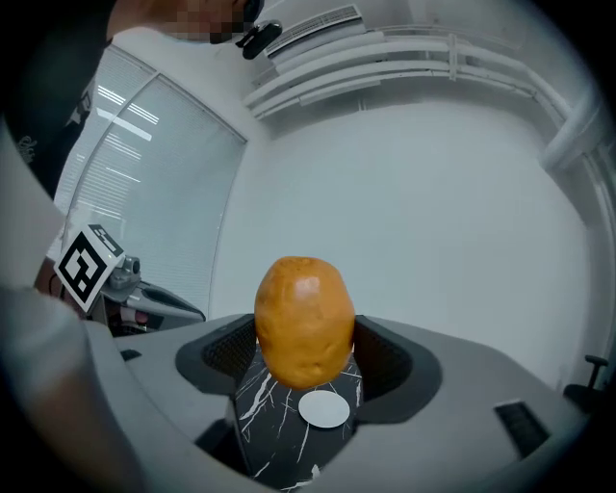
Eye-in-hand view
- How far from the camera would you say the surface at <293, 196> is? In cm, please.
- 118.8 cm
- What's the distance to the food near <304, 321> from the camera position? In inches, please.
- 2.6 in
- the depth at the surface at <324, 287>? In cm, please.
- 7.8 cm
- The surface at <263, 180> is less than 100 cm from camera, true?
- no
